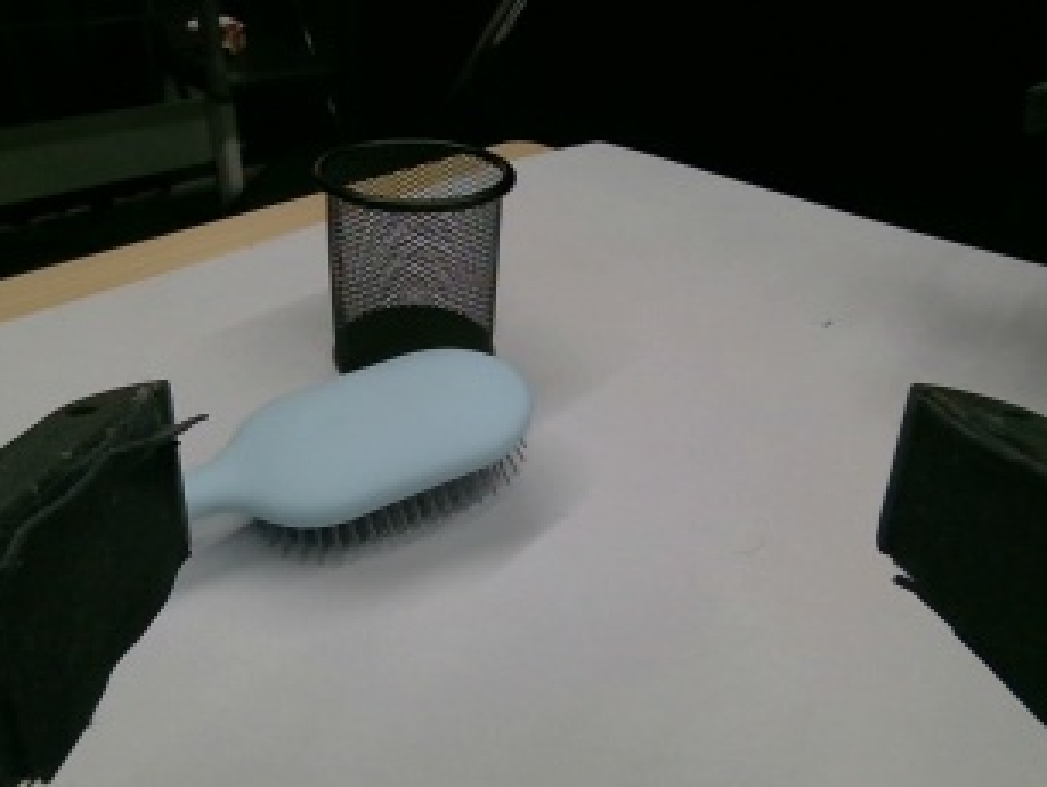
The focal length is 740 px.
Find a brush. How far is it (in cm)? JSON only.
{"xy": [388, 446], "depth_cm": 26.1}
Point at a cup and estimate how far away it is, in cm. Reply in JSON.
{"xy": [443, 295], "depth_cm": 33.0}
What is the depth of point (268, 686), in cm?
22.6
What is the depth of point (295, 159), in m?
1.302
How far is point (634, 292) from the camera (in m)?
0.464
